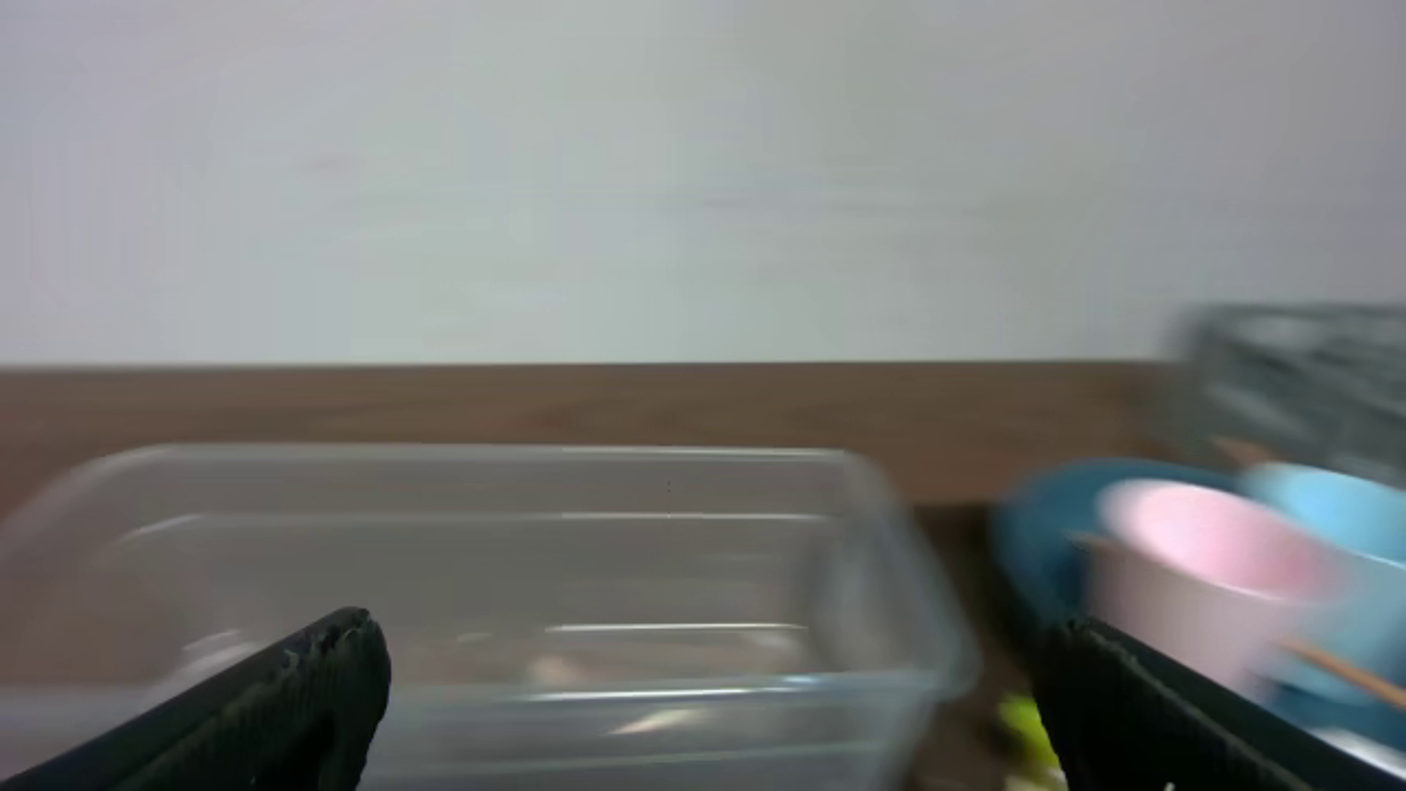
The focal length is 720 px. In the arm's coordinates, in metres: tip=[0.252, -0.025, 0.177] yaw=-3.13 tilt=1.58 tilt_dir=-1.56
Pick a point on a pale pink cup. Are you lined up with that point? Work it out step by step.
Pale pink cup: pixel (1189, 603)
Spot straight below the gripper: below the picture
Gap right in the picture ~ 0.192 m
Gap up in the picture ~ 0.141 m
Picture right, in the arm's axes = (cos(yaw), sin(yaw)) = (cos(-3.13), sin(-3.13)) = (-1.000, -0.012)
Picture up, in the arm's axes = (-sin(yaw), cos(yaw)) = (0.012, -1.000)
Move = gap right * picture right + gap up * picture up = 0.192 * (-1.000, -0.012) + 0.141 * (0.012, -1.000) = (-0.190, -0.143) m
Goal = tip + move = (0.252, -0.025) + (-0.190, -0.143) = (0.062, -0.168) m
Length of the move = sqrt((-0.190)**2 + (-0.143)**2) = 0.238 m
Lined up (within 0.02 m)? 0.238 >= 0.02, so no
